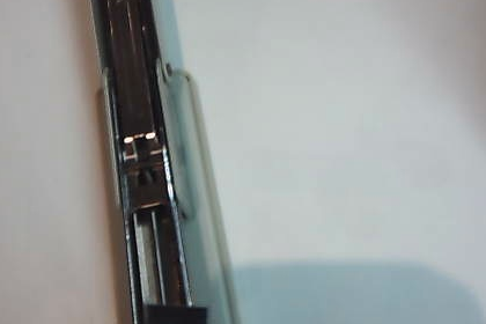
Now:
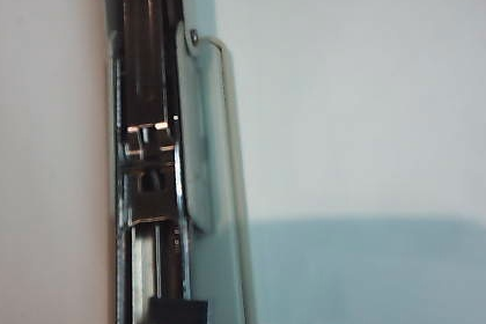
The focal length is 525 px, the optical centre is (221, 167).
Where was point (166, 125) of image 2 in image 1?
[154, 135]
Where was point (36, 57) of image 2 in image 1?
[43, 86]
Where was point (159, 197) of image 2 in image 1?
[152, 190]
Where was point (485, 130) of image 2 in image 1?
[393, 141]
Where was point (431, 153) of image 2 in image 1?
[354, 158]
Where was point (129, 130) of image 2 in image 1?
[125, 140]
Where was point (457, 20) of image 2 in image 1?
[372, 59]
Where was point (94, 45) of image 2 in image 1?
[91, 77]
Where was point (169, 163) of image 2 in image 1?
[159, 163]
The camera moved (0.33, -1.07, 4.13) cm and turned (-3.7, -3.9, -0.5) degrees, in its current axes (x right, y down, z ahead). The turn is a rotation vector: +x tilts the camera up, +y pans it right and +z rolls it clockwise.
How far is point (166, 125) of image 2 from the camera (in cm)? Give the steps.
In image 1: (154, 135)
Lens distortion: small
Without the rotation = (154, 135) rotated by (3.7, 3.9, 0.5) degrees = (190, 101)
Shift in x = 190 - 166 = 24 px
Pixels from centre = 190 - 221 = -31 px
Depth = (focal length * move right - pixels from centre * move ahead) / shift = (525 * 0.33 - (-31) * 4.13) / 24 = (173.25 - (-128.03)) / 24 = 301.28 / 24 = 12.6 cm
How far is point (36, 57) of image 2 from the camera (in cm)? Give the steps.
In image 1: (43, 86)
Lens distortion: small
Without the rotation = (43, 86) rotated by (3.7, 3.9, 0.5) degrees = (81, 52)
Shift in x = 81 - 36 = 45 px
Pixels from centre = 81 - 221 = -140 px
Depth = (focal length * move right - pixels from centre * move ahead) / shift = (525 * 0.33 - (-140) * 4.13) / 45 = (173.25 - (-578.2)) / 45 = 751.45 / 45 = 16.7 cm
